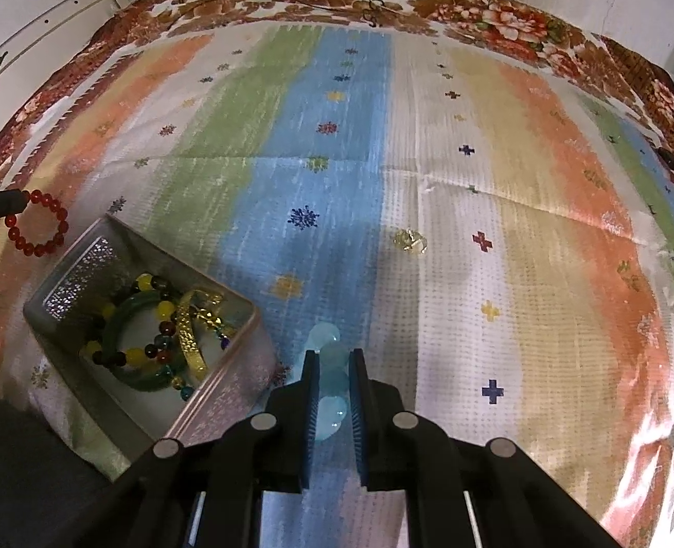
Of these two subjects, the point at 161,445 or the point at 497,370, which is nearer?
the point at 161,445

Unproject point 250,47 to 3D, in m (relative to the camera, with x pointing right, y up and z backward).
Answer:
(-0.145, 0.386, -0.420)

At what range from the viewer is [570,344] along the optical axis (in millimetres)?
190

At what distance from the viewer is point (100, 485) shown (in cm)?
13.2

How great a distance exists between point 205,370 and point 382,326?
116mm

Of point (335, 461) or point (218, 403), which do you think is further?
point (335, 461)

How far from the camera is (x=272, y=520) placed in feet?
0.439

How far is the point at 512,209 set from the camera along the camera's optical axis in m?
0.253

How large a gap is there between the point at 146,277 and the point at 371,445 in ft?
0.676

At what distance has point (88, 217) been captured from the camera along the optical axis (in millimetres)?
245

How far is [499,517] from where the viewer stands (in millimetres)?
46

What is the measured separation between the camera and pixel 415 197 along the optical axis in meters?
0.254

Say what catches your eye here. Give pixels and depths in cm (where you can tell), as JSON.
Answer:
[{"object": "pale blue bead bracelet", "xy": [329, 380]}, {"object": "striped mat", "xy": [440, 168], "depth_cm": 27.2}, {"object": "box", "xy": [213, 363]}]

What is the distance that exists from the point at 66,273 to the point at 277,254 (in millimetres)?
155

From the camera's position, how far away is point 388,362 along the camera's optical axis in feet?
0.614

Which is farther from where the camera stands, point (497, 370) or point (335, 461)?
point (497, 370)

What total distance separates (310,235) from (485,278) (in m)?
0.135

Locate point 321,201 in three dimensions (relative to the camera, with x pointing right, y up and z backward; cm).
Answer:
(-1.2, 5.8, -25.0)
